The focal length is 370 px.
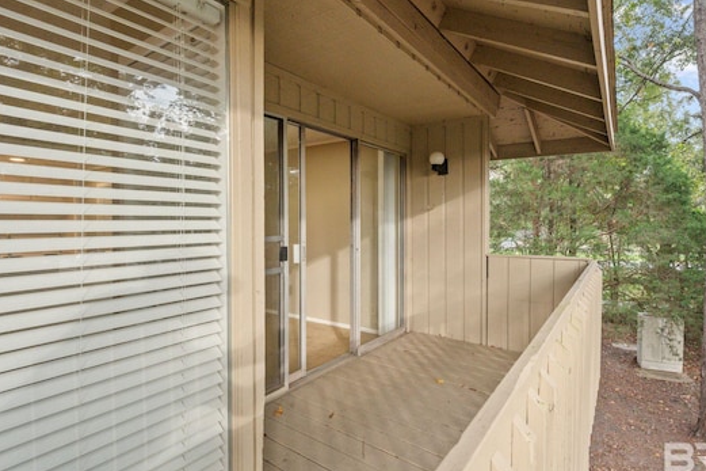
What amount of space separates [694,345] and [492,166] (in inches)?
216

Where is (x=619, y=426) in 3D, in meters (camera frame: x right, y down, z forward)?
(3.68, 2.63, 4.93)

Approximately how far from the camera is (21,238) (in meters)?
1.11

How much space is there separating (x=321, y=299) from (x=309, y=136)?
2.27 m

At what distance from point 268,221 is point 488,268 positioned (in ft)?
8.71

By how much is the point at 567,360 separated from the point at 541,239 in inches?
290

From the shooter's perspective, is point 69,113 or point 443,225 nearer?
point 69,113

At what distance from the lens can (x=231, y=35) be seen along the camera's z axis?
1591mm

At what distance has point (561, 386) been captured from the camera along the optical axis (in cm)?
148

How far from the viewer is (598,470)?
4.27m

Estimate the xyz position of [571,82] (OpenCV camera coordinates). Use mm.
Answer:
(1858, -1300, 3119)

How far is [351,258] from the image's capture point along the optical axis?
4135 millimetres

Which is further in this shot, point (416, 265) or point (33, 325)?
point (416, 265)

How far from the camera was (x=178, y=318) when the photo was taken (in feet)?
4.74

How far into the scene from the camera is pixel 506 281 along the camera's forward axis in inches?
166

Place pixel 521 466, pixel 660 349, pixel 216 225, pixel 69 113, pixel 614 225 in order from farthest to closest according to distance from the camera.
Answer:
1. pixel 614 225
2. pixel 660 349
3. pixel 216 225
4. pixel 69 113
5. pixel 521 466

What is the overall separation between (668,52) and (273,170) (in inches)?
361

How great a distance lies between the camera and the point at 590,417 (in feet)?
10.6

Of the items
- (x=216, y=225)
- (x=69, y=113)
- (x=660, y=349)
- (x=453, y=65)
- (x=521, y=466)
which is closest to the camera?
(x=521, y=466)

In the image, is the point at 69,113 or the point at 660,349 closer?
the point at 69,113

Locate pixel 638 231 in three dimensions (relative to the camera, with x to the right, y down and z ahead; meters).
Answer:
(5.32, -0.07, 6.72)

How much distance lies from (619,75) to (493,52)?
23.3 ft

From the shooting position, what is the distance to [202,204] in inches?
60.5
